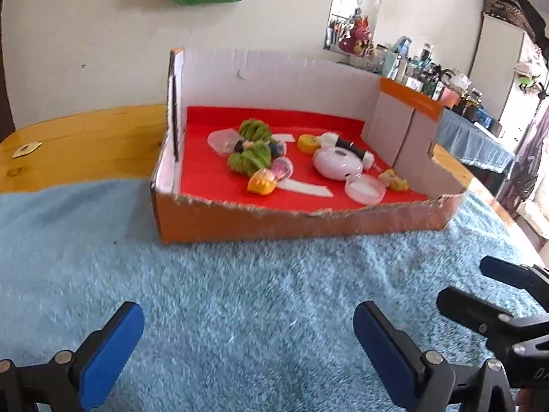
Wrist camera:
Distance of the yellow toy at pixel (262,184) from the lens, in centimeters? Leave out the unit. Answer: 20
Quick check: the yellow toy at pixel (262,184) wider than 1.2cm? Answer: yes
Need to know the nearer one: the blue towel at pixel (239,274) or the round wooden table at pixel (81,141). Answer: blue towel
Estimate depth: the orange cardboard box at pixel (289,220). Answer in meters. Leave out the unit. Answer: 0.15
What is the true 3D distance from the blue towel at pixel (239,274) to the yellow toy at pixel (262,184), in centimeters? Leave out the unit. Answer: 8
